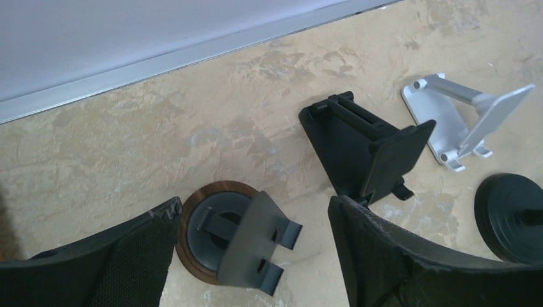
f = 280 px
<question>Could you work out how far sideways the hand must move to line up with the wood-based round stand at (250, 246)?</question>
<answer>left: 0.01 meters</answer>
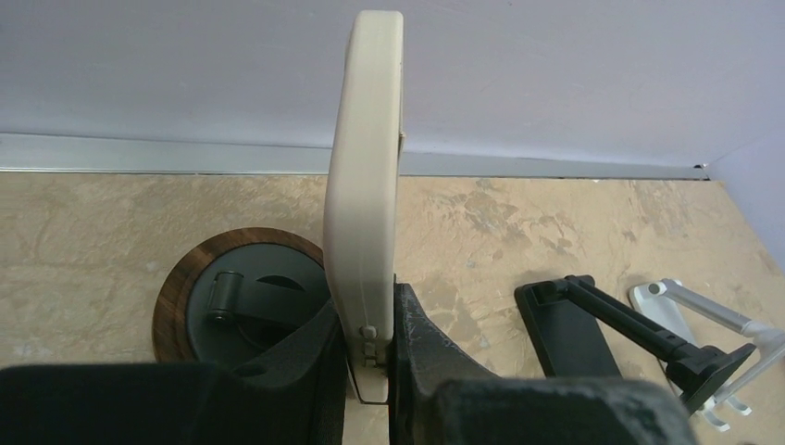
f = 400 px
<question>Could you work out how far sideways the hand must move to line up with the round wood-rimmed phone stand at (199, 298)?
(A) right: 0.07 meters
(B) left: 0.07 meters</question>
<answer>B</answer>
